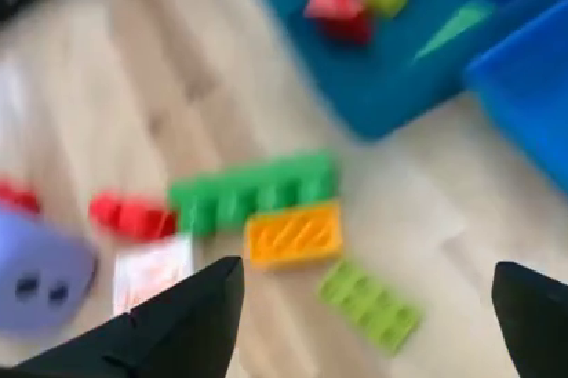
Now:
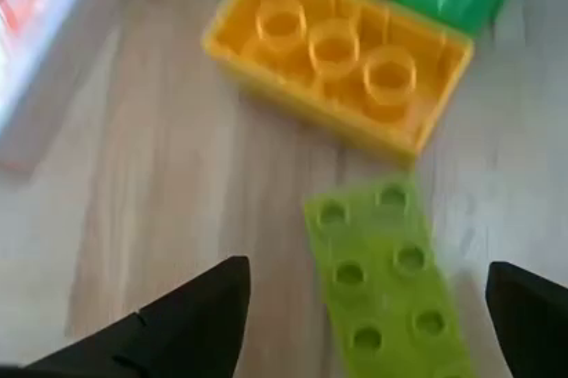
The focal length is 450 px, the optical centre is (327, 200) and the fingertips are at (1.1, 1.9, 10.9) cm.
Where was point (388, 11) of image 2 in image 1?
[301, 211]
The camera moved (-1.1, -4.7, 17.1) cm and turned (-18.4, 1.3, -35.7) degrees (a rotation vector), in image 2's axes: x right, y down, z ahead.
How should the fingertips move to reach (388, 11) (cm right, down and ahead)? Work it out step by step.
In image 1: (301, 211)
Lens distortion: small
Without the rotation = (301, 211) rotated by (18.4, -1.3, 35.7) degrees = (334, 50)
Disparity in x = 334 - 388 = -54 px
Pixels from centre = 334 - 327 = 7 px
Depth = (focal length * move right - pixels from centre * move ahead) / disparity = (450 * (-1.1) - 7 * 17.1) / (-54) = (-495 - 119.7) / (-54) = -614.7 / (-54) = 11.4 cm
Right of the camera = (x - centre x) * depth / focal length = (388 - 327) * 11.4 / 450 = 1.5 cm
Down from the camera = (y - centre y) * depth / focal length = (11 - 200) * 11.4 / 450 = -4.8 cm
From the fingertips = (right, down, depth) - fingertips = (1.5, -4.8, 11.4) - (1.1, 1.9, 10.9) = (0.4, -6.7, 0.5) cm
Between the fingers? no
